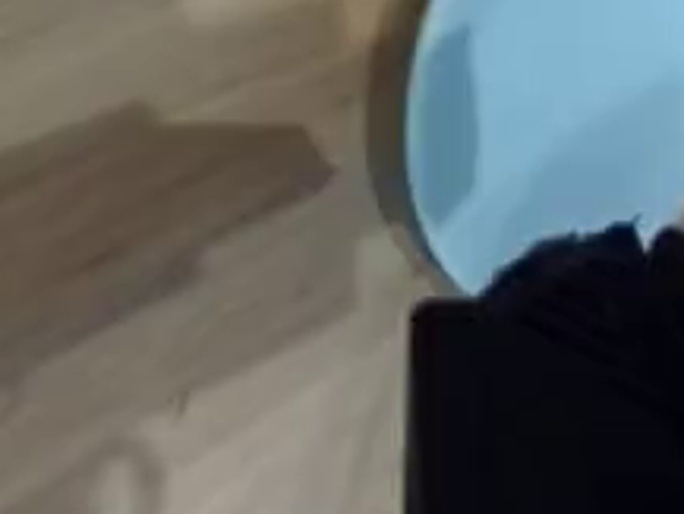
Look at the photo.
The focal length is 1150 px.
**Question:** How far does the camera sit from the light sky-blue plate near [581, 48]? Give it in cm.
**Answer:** 26.2

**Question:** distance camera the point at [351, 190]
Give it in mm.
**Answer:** 239

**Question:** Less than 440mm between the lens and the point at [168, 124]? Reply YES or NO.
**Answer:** YES

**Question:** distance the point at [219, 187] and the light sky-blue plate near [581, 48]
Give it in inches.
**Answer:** 3.8

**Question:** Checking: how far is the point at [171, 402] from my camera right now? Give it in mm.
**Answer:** 229

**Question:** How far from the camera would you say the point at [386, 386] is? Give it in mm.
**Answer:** 267

